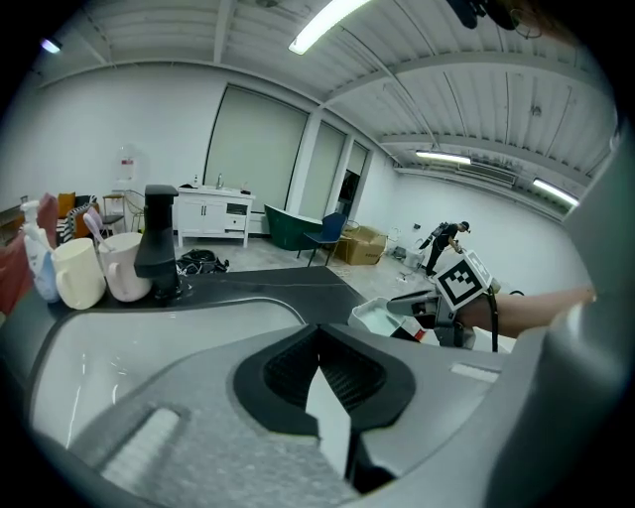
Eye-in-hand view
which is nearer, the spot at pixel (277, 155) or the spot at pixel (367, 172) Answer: The spot at pixel (277, 155).
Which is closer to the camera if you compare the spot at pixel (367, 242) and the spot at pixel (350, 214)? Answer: The spot at pixel (367, 242).
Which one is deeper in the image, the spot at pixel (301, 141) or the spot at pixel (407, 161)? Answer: The spot at pixel (407, 161).
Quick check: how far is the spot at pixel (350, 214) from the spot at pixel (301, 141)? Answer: Approximately 223 cm.
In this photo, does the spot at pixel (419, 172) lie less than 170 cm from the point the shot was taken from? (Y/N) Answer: N.
